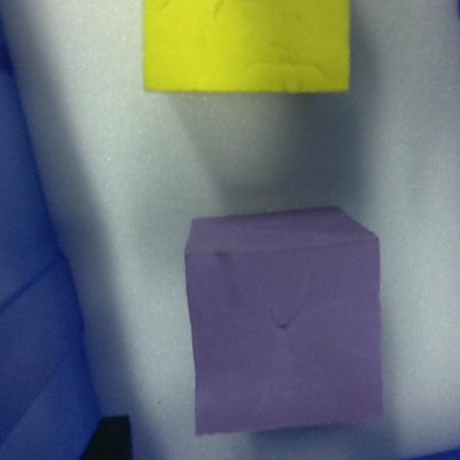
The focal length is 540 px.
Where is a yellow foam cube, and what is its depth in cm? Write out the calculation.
Location: (245, 20)
Edge pixels: (144, 22), (349, 22)
Size in pixels = 349 - 144 = 205 px
True size ~ 5.6 cm
Depth = focal length * true size / size in pixels = 540 * 5.6 / 205 = 14.8 cm
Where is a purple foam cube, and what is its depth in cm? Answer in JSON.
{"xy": [284, 320], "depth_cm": 16.5}
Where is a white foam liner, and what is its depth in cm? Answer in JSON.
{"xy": [61, 127], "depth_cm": 21.3}
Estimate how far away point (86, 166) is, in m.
0.22
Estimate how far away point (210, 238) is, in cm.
18.0
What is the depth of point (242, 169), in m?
0.22
